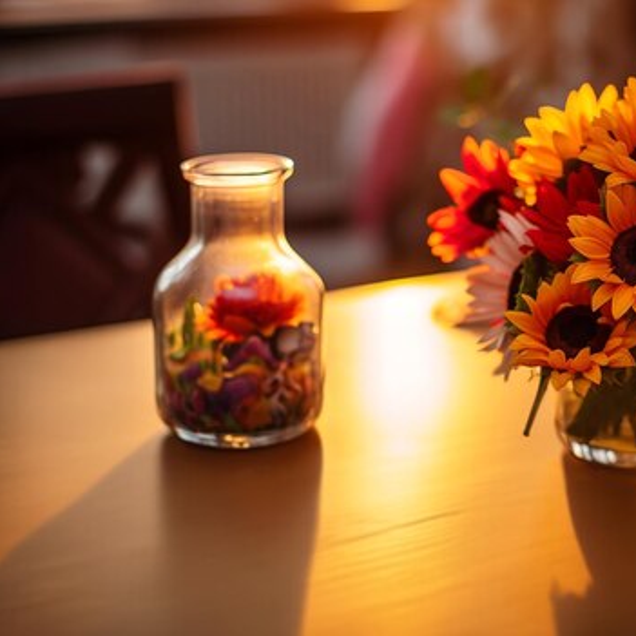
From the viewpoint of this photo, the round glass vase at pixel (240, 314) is 1.7 m away.
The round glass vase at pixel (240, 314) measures 0.1 m across.
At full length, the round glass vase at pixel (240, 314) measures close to 0.2 m.
